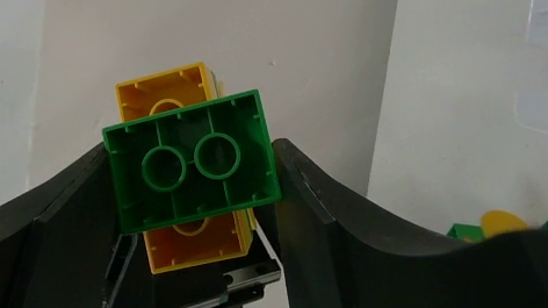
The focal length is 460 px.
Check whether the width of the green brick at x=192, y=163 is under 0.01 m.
No

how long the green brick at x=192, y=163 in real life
0.046 m end to end.

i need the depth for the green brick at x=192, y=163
Roughly 0.131 m from the viewpoint.

